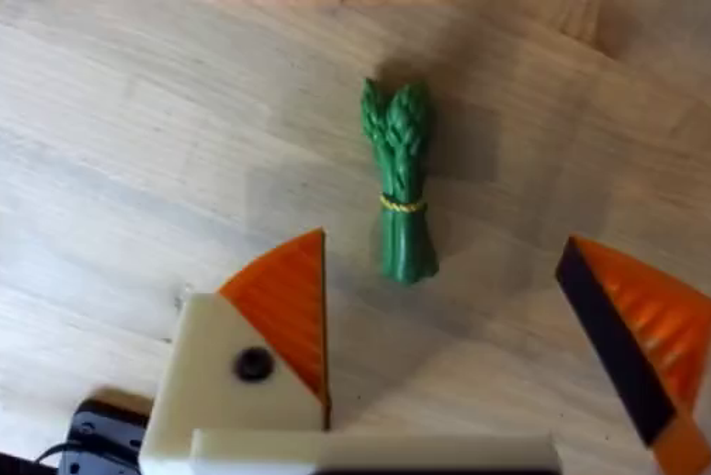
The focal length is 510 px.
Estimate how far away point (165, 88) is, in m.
0.244
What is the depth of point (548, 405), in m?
0.299
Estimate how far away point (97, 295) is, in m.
0.281
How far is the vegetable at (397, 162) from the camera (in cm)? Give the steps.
True size: about 9.0 cm
Edges: (395, 91), (403, 283)
Size in pixels = sqrt((403 - 395)^2 + (283 - 91)^2) = 192 px
Distance from the camera = focal length * true size / size in pixels = 510 * 9.0 / 192 = 23.9 cm
